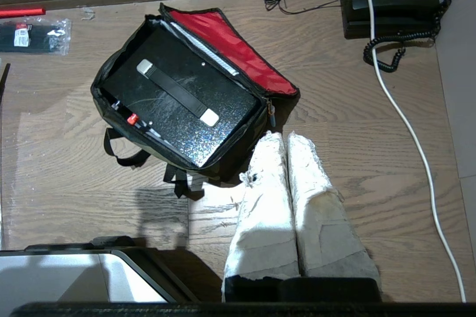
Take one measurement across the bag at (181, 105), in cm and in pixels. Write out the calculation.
True span ≈ 42.2 cm
Opposite edges: (129, 165), (241, 37)
Span in pixels = sqrt((241 - 129)^2 + (165 - 37)^2) = 170 px
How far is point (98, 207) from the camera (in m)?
0.664
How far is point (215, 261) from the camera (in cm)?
62.8
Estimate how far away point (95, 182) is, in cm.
67.5
